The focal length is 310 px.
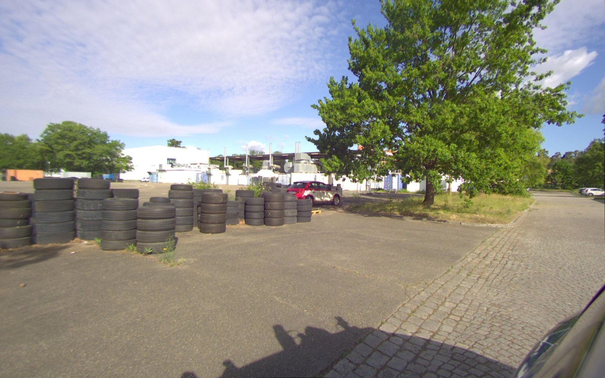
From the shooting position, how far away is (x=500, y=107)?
11287mm

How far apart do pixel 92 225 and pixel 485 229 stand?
1150 centimetres

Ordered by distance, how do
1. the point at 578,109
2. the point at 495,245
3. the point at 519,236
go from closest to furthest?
the point at 495,245 < the point at 519,236 < the point at 578,109

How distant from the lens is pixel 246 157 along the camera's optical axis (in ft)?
240

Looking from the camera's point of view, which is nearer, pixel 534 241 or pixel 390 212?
pixel 534 241

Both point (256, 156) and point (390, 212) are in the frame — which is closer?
point (390, 212)

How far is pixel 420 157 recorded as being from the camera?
38.0ft

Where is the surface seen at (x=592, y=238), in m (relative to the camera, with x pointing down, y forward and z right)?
(1.49, 9.17, 8.63)

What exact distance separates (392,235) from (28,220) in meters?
8.24

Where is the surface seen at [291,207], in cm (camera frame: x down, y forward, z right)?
(73, 1080, -25)

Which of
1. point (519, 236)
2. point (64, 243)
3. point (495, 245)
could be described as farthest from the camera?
point (519, 236)

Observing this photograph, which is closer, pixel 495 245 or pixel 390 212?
pixel 495 245

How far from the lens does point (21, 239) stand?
598 cm

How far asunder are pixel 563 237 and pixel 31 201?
13350mm

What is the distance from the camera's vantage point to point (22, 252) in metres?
5.60

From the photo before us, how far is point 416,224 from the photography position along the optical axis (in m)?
11.0

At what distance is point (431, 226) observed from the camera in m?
10.7

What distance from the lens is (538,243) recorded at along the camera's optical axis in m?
8.25

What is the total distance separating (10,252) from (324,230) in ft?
22.6

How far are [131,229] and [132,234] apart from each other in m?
0.11

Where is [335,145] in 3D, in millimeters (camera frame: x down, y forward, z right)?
(-1888, 15246, 1793)

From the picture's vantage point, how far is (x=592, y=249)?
7.56 metres

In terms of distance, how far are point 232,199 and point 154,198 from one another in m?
3.61
